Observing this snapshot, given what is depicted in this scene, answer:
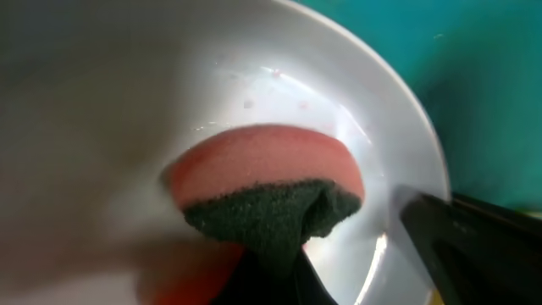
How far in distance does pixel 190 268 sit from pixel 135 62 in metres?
0.07

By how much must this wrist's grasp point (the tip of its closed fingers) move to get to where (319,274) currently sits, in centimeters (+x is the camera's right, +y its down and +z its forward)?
(2.0, 1.5, 1.5)

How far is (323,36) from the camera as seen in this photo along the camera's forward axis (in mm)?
72

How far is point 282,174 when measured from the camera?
8.0cm

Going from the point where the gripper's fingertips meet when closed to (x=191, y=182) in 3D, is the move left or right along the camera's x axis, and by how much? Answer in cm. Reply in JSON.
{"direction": "left", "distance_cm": 2.2}

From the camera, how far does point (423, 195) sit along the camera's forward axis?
0.10 metres

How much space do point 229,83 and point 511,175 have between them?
0.15m

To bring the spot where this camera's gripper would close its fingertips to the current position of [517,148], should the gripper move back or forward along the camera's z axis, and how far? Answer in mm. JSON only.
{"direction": "forward", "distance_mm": 36}

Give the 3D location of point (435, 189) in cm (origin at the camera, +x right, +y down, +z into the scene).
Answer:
(6.1, 1.4, 10.3)

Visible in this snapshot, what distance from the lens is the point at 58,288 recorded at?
0.08 m

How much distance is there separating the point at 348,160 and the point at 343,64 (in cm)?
3.4

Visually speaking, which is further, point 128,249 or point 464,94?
point 464,94

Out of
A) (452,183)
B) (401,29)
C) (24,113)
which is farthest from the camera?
(452,183)

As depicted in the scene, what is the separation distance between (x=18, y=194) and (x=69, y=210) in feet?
0.04

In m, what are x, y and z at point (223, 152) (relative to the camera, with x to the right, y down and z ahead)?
(-0.014, 0.000, 0.079)

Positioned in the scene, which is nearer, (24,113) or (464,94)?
(24,113)

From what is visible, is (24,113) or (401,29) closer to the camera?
(24,113)

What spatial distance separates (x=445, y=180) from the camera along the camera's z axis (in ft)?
0.33

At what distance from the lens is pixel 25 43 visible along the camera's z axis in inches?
2.24

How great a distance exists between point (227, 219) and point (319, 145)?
3.8 cm

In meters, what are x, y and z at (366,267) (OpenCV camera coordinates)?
(0.040, 0.048, 0.116)

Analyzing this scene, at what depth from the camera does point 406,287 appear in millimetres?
116

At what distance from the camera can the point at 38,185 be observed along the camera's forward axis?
0.224 feet

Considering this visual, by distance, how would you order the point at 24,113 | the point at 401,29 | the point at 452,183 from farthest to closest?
the point at 452,183 > the point at 401,29 > the point at 24,113

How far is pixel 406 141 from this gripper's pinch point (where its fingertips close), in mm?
62

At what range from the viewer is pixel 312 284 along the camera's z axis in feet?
0.20

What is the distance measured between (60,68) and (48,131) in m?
0.02
